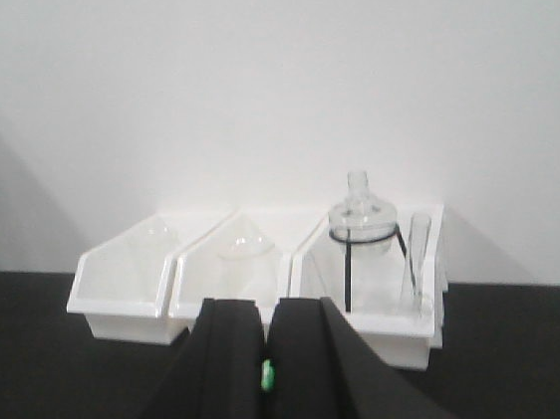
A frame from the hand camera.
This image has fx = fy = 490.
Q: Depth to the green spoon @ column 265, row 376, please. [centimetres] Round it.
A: Depth: 9 centimetres.
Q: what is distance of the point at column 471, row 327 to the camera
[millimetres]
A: Close to 569 millimetres.
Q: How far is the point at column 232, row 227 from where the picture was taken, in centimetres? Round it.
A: Depth: 73 centimetres.
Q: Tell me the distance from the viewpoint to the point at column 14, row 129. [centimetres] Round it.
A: Roughly 90 centimetres.
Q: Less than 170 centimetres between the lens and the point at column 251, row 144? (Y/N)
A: Y
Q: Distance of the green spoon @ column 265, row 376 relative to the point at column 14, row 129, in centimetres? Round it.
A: They're about 96 centimetres apart.
